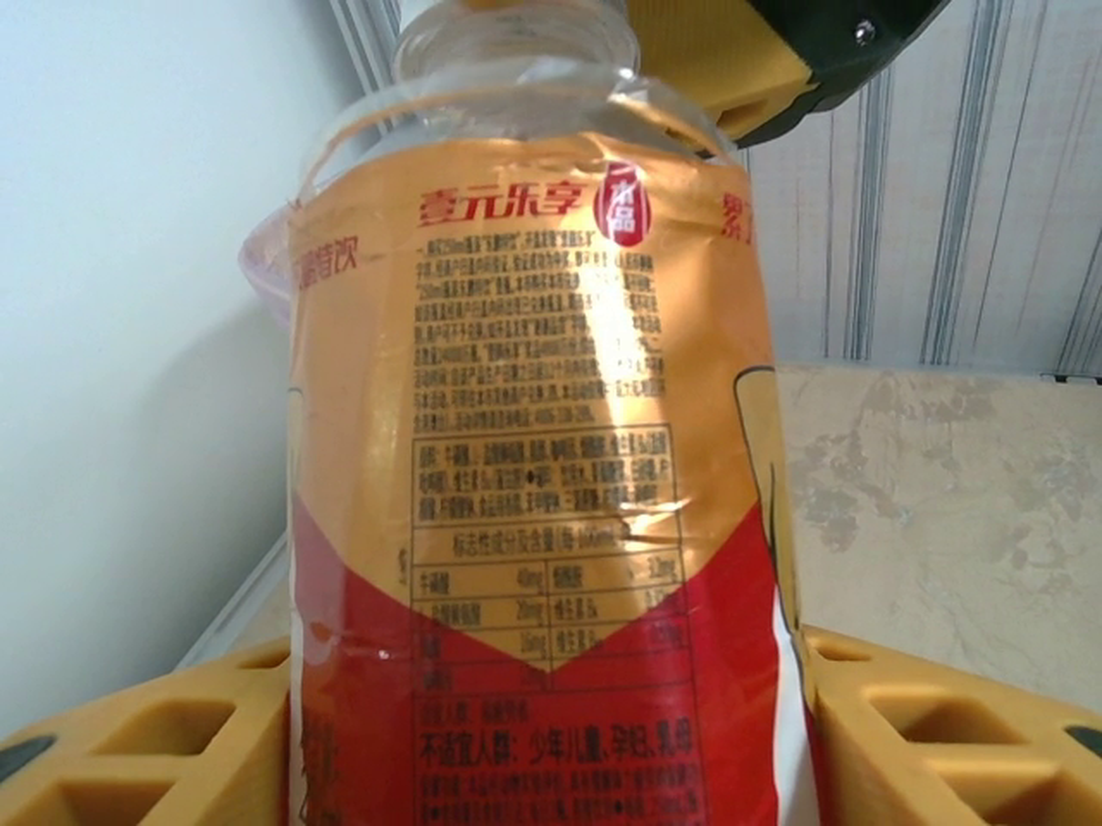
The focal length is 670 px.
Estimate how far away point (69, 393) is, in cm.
53.9
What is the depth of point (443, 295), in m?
0.06
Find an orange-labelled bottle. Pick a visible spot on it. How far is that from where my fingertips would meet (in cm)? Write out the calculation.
Where the fingertips would meet: pixel (549, 653), depth ≈ 9.4 cm
Orange-labelled bottle: pixel (551, 517), depth ≈ 5.7 cm
Ahead = object depth − fingertip depth = 5.7 − 9.4 = -3.7 cm
Right of the fingertips ≈ 0.0 cm
Down from the fingertips ≈ -2.5 cm
Distance = √(ahead² + right² + down²) = √((-3.7)² + 0.0² + (-2.5)²) = 4.5 cm
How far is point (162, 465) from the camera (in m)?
0.62
